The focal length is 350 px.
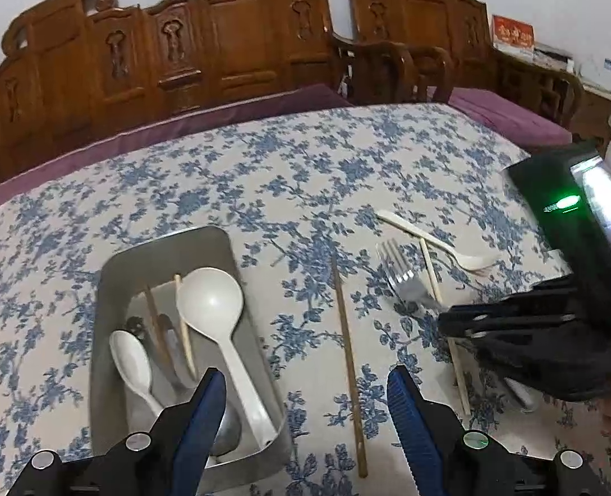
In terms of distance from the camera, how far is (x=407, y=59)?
2.471 feet

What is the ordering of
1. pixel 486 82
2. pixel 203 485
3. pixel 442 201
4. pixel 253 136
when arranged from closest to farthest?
1. pixel 203 485
2. pixel 442 201
3. pixel 253 136
4. pixel 486 82

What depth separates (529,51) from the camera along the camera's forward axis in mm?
1310

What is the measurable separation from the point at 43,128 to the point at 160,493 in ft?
4.920

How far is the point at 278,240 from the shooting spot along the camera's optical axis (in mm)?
369

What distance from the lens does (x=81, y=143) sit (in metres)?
1.095

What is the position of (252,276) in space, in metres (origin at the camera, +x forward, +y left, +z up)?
(0.330, 0.051, -0.027)

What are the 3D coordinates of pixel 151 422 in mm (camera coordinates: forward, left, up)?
(214, 116, -127)

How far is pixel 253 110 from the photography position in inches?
42.86

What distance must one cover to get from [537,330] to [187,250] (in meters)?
0.286

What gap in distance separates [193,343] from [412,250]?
0.760ft

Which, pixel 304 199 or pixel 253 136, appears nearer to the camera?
pixel 304 199

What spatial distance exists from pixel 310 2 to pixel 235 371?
4.539 feet

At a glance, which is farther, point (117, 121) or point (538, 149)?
point (117, 121)

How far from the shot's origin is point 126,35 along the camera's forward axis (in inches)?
39.10

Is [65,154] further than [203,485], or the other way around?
[65,154]

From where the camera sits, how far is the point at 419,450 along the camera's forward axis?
0.079m

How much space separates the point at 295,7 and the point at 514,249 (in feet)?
4.085

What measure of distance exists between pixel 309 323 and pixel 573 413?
9.51 inches

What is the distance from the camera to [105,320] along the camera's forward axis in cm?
24.9

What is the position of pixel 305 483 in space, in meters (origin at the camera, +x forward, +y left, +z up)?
(0.182, 0.000, -0.149)

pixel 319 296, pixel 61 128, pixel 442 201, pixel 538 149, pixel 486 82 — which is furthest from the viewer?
pixel 486 82

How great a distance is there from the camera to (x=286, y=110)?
107.5 centimetres
